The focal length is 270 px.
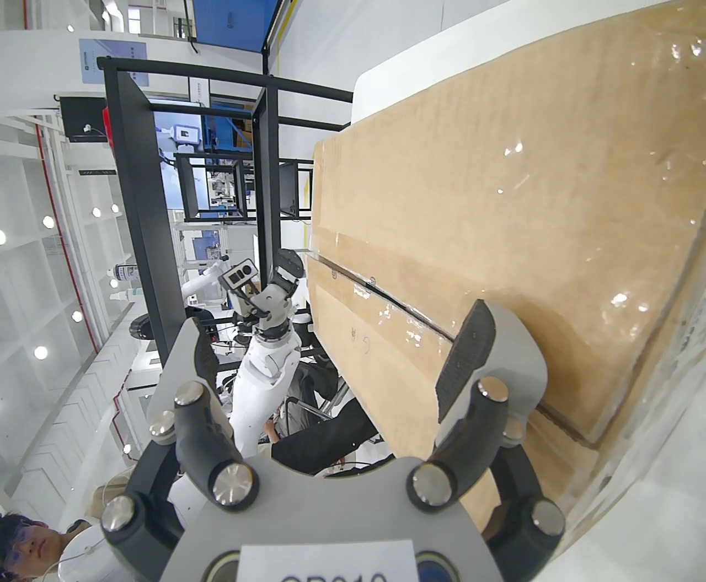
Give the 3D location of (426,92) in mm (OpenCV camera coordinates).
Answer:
(42, -96, 126)

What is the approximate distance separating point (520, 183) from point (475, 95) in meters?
0.044

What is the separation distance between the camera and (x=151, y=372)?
15.031 feet

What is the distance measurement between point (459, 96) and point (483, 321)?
9.6 cm

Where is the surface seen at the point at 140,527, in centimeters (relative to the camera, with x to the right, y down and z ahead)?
(-4.4, 5.3, 5.5)

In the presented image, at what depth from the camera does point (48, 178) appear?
3.273 meters

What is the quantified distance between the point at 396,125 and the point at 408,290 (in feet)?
0.314

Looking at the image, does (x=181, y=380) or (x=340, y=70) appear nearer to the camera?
(x=181, y=380)

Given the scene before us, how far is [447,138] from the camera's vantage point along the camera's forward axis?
117 millimetres

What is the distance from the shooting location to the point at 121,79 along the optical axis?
53.8 cm

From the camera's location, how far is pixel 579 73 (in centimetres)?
7.1

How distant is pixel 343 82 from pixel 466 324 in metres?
2.087

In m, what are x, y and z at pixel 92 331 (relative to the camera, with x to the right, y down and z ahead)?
(-4.175, 0.735, 4.338)

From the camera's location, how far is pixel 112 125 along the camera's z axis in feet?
1.765

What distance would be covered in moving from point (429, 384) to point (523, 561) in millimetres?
97

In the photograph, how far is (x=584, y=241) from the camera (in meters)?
0.075

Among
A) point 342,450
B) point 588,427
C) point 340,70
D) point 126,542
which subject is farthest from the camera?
point 340,70

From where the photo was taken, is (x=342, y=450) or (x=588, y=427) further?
(x=342, y=450)

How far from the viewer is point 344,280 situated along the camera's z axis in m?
0.235

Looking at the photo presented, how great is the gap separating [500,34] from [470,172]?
0.267 m

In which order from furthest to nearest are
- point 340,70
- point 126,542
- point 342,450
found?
point 340,70 > point 342,450 > point 126,542

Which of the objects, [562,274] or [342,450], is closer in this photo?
[562,274]

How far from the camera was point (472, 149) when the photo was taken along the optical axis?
10.6 cm
